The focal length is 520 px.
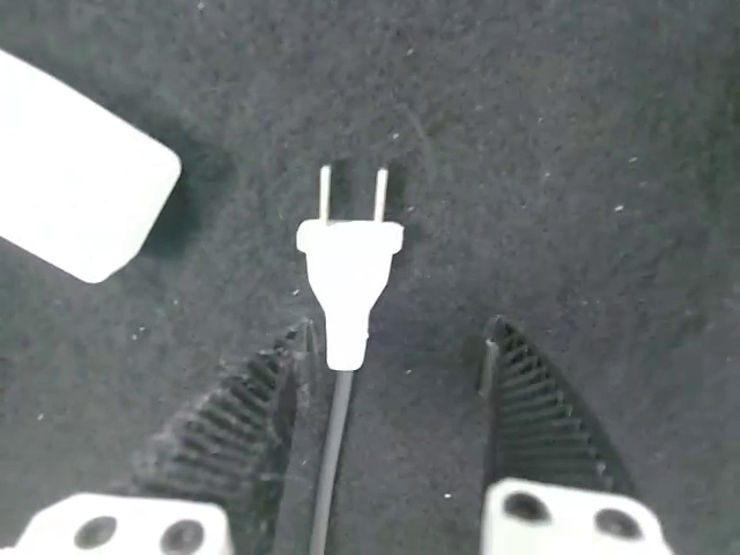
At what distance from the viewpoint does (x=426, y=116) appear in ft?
0.398

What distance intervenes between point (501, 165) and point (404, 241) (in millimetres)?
29

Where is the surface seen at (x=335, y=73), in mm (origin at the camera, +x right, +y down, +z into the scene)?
(-6, -44, 117)

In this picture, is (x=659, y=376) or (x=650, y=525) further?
(x=659, y=376)

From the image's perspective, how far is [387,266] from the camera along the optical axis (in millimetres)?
125

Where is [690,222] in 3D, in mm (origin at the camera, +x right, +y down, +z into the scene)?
(84, -12, 135)

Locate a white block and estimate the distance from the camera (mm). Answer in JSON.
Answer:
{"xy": [75, 174], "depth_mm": 107}

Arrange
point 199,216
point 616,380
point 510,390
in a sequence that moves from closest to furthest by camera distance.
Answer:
point 510,390 < point 199,216 < point 616,380

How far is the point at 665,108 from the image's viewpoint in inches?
4.89

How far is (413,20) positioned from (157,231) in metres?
0.076

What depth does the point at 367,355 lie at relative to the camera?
5.60 inches

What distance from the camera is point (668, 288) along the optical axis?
0.463ft

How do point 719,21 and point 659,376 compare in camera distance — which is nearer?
point 719,21

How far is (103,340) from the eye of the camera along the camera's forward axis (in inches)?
5.35

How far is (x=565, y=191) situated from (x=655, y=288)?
39 millimetres

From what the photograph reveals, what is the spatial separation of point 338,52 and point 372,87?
0.010 m

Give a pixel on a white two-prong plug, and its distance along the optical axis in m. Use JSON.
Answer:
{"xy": [348, 272], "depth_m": 0.120}

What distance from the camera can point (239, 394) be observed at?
0.329 feet

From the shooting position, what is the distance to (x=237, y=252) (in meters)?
0.130
